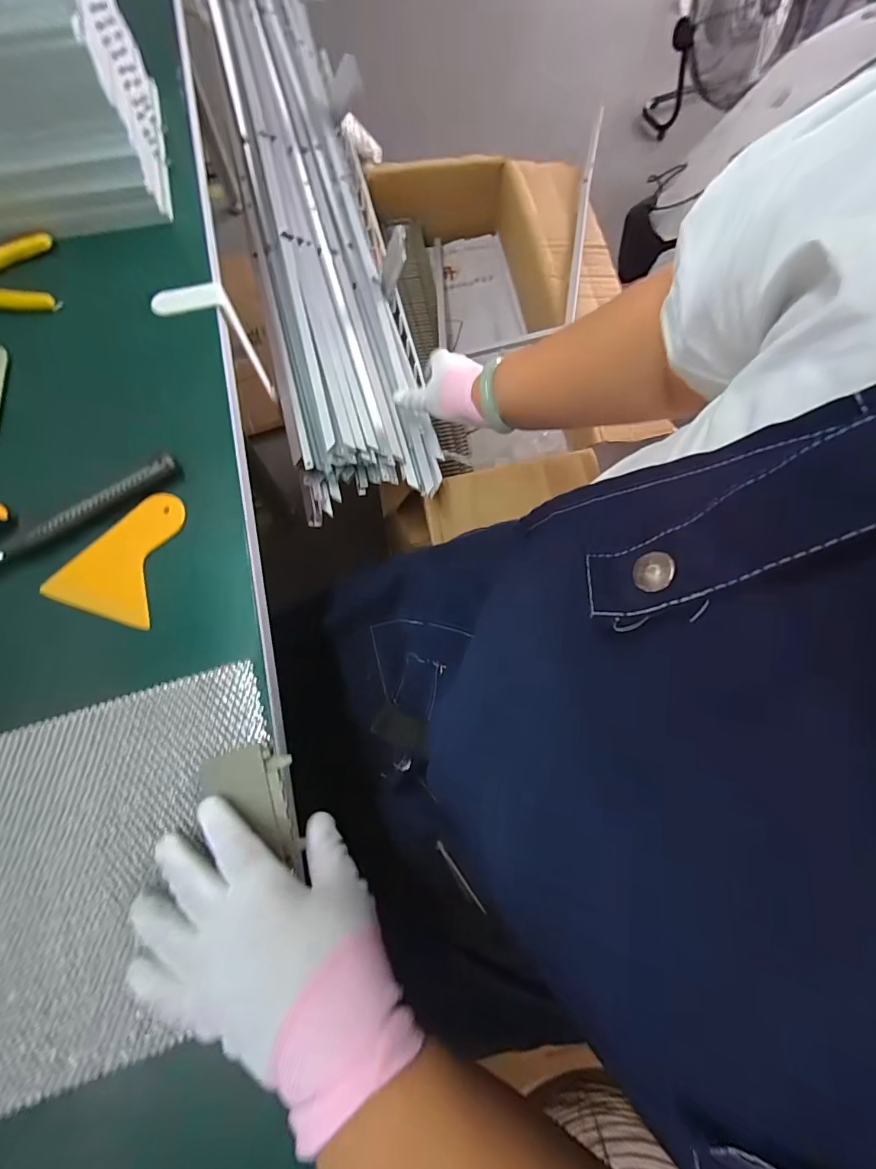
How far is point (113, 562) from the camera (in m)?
0.342
